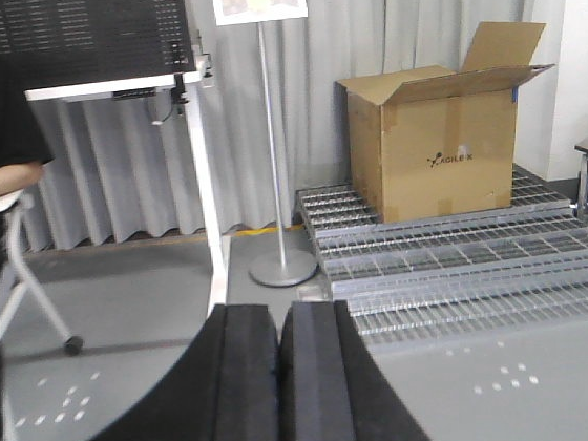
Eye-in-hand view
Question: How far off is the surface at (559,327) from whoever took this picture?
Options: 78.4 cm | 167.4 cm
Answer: 167.4 cm

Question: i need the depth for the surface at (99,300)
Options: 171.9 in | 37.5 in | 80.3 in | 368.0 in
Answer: 80.3 in

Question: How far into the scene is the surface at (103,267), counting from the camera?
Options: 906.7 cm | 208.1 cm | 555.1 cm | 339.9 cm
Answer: 208.1 cm

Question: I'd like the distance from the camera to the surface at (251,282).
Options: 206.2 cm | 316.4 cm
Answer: 206.2 cm

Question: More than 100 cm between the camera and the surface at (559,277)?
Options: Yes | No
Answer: Yes

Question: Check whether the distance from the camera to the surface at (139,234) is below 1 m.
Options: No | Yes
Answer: No

